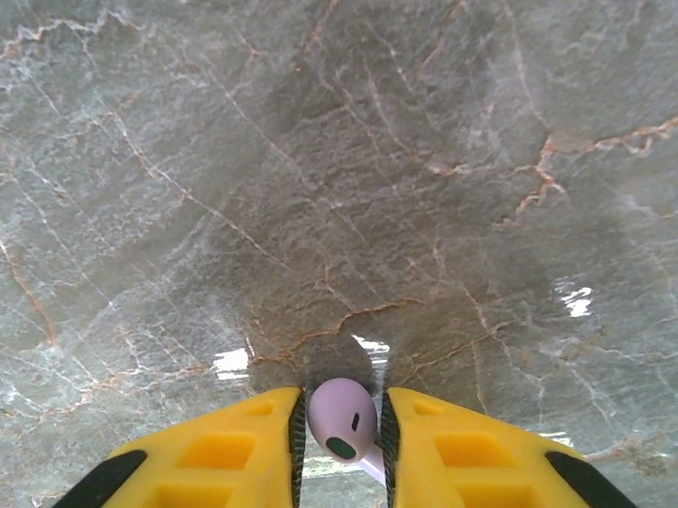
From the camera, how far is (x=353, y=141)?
70 millimetres

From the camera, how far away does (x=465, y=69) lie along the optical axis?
0.211ft

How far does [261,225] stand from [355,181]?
2.0 cm

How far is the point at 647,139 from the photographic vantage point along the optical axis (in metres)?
0.065

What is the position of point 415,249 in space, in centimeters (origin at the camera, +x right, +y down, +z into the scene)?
(1.3, 0.0, 7.7)

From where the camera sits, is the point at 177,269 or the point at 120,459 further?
the point at 177,269

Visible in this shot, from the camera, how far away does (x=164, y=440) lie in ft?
0.217

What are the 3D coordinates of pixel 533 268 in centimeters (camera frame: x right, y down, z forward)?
(3.5, 0.3, 7.6)

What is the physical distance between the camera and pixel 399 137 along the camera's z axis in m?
0.069

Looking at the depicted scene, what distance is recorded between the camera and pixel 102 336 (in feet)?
0.304

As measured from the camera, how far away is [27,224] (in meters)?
0.083

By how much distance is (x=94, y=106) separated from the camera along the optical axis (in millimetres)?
72

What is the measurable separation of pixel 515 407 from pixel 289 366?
0.050 metres

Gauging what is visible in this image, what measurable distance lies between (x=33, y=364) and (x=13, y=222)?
1.46 inches

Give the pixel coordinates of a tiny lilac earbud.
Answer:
(344, 418)

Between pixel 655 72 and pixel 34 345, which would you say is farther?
pixel 34 345

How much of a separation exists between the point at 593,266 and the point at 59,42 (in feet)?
0.330
